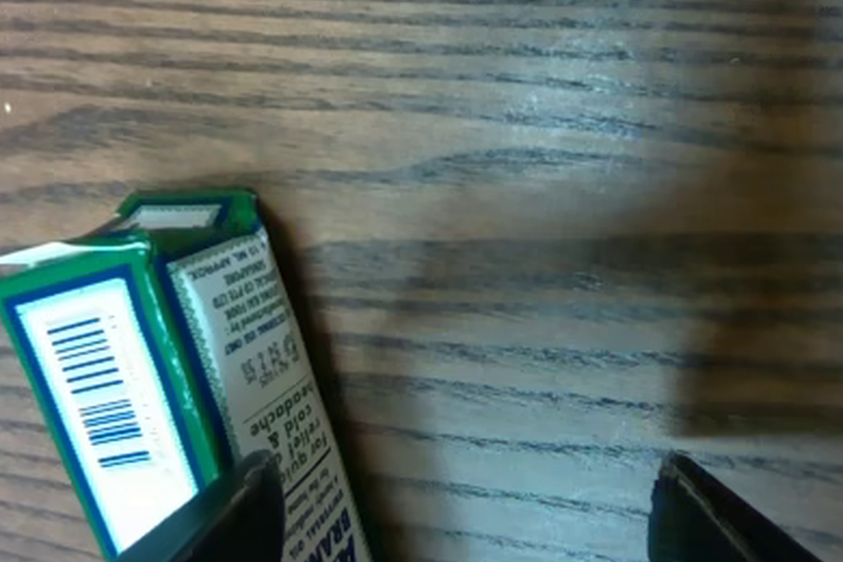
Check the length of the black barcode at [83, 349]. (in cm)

About 2.2cm

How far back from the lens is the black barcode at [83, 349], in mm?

About 97mm

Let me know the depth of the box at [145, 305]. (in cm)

About 9.3cm

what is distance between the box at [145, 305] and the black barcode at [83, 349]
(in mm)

About 13mm

